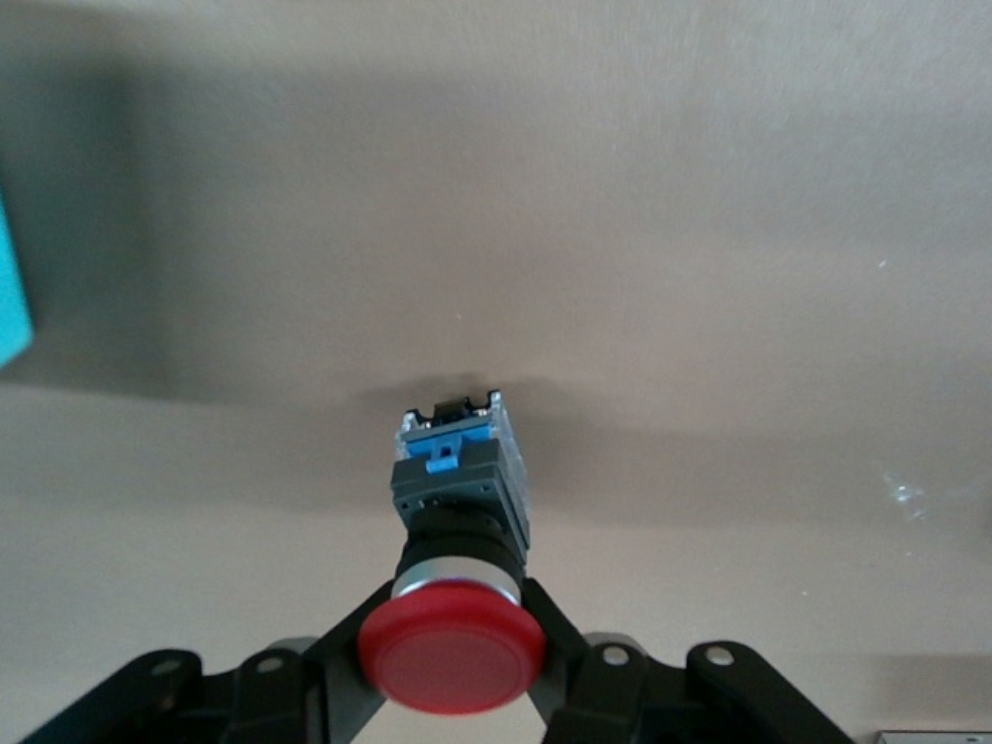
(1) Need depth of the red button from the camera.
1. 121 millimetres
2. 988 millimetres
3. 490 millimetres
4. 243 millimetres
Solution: 1.
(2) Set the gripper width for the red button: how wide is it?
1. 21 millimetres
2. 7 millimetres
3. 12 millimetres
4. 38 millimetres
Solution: 4.
